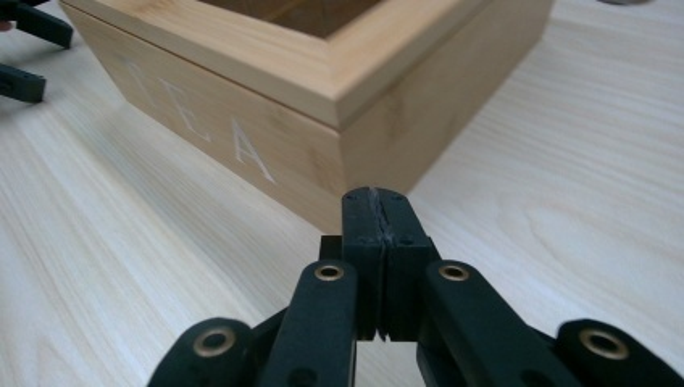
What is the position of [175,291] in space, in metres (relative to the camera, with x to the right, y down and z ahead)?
(-0.078, 0.046, 0.164)

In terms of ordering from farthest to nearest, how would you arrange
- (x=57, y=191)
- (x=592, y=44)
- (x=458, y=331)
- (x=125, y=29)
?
1. (x=592, y=44)
2. (x=57, y=191)
3. (x=125, y=29)
4. (x=458, y=331)

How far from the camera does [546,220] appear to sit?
0.165 metres

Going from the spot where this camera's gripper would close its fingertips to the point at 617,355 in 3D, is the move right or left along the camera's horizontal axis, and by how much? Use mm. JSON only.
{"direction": "right", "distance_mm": 33}

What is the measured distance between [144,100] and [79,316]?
0.144 metres

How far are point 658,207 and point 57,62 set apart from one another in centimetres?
47.1

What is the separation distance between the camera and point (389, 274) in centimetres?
7.5

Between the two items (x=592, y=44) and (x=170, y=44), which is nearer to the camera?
(x=170, y=44)

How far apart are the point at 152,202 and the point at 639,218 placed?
250mm

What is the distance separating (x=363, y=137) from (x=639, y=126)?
0.179 metres

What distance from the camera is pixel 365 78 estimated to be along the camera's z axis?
0.112m

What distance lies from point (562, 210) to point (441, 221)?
5.8 centimetres

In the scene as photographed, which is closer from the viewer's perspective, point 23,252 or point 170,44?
point 170,44

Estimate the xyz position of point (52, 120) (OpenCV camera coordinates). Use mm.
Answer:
(-224, -57, 269)

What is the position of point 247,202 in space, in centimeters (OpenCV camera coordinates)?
(-5.2, 0.5, 19.4)

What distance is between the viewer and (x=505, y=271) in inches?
5.98

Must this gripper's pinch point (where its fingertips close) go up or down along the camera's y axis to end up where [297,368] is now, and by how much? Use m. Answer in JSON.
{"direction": "down", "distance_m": 0.018}

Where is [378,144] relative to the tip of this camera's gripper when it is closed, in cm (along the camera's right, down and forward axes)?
(0.5, -2.4, 1.5)

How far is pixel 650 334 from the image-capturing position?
0.130m

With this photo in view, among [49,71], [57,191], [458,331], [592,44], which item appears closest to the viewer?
[458,331]

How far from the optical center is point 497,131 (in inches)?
8.12

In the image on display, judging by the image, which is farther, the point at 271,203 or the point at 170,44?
the point at 271,203

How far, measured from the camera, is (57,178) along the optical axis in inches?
8.85

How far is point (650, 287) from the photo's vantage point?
0.141m

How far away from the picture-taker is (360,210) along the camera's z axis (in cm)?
8.8

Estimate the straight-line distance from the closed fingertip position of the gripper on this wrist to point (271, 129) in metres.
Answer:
0.057

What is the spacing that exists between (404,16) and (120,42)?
15.9 centimetres
